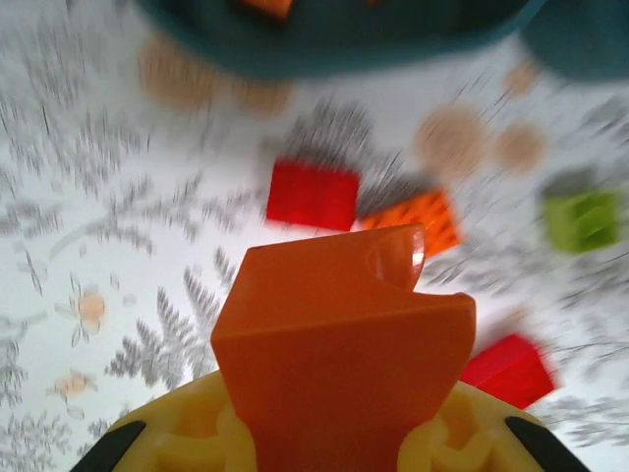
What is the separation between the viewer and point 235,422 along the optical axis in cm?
6.5

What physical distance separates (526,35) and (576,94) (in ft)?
0.155

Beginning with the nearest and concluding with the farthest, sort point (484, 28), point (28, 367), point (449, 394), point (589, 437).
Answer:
point (449, 394), point (484, 28), point (28, 367), point (589, 437)

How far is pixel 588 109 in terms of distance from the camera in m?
0.220

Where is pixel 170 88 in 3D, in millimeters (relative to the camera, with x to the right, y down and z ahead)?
(-74, -74, 190)

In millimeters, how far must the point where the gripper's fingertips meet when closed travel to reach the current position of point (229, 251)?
124

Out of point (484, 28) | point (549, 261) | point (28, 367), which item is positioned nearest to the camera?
point (484, 28)

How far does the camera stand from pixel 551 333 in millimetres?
237

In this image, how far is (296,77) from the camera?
0.643ft

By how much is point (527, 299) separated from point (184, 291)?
201 millimetres

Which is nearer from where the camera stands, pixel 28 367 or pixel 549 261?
pixel 28 367

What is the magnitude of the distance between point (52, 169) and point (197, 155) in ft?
0.232

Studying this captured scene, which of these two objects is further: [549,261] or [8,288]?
[549,261]

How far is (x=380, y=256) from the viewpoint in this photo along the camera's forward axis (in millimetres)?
78

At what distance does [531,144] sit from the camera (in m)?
0.218

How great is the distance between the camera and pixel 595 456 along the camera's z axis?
0.835 feet

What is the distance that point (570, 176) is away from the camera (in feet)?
0.735

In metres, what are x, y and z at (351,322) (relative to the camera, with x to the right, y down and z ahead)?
(0.005, 0.014, 0.061)

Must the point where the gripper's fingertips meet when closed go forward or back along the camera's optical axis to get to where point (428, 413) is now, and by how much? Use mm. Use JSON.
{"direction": "back", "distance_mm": 24}

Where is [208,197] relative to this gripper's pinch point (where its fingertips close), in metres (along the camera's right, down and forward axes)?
(-0.059, -0.055, 0.106)

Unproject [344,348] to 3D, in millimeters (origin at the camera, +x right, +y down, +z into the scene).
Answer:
(4, 18, 63)

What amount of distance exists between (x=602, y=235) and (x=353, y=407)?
0.208 metres

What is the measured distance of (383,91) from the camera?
0.203m

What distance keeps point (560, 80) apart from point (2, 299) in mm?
322

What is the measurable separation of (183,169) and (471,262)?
0.553 ft

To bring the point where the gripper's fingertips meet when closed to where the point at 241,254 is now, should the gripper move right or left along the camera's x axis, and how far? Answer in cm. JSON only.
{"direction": "left", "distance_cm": 4.3}

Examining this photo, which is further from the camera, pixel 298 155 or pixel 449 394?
pixel 298 155
